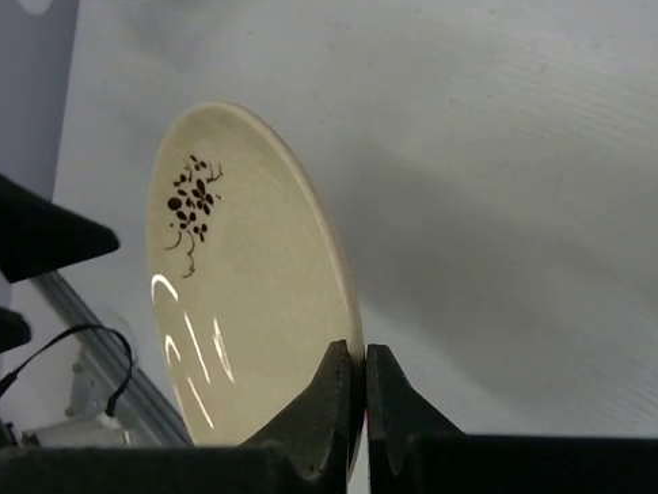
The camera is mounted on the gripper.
**Question:** Point 235,205 or point 8,21, which one's closer? Answer in a sentence.
**Answer:** Between point 8,21 and point 235,205, the lens is nearest to point 235,205.

**Question:** i need the depth for point 105,468
Answer in a sentence.
**Answer:** The z-distance from the camera to point 105,468 is 3.4 cm.

**Question:** In this picture, how far from the camera is point 636,76? Answer in a sentence.
**Answer:** The depth of point 636,76 is 22.4 cm.

**Question:** Point 485,27 vs point 107,48: is the first one nearer the camera?
**Answer:** Yes.

**Question:** Camera distance of point 432,137? Answer in a sentence.
**Answer:** The z-distance from the camera to point 432,137 is 29.3 cm.

**Question:** Point 485,27 is how far from point 432,137? Answer in a sentence.
**Answer:** Measured in 3D, the distance from point 432,137 to point 485,27 is 6.1 cm.

